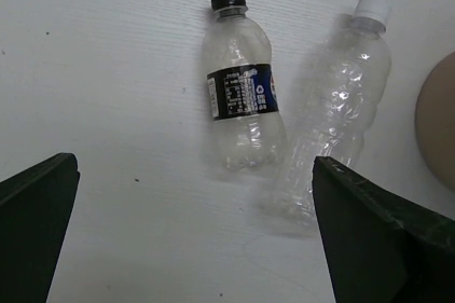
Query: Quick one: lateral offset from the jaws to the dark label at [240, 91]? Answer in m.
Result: right by 0.031m
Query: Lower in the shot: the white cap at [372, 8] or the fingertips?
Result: the fingertips
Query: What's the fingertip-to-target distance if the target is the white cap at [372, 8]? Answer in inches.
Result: 11.4in
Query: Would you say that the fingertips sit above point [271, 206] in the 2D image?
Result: yes
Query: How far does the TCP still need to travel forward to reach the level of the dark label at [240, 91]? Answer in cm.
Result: 15.2cm
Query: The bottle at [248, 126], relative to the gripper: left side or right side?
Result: right
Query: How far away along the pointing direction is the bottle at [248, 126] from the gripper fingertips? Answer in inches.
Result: 5.2in
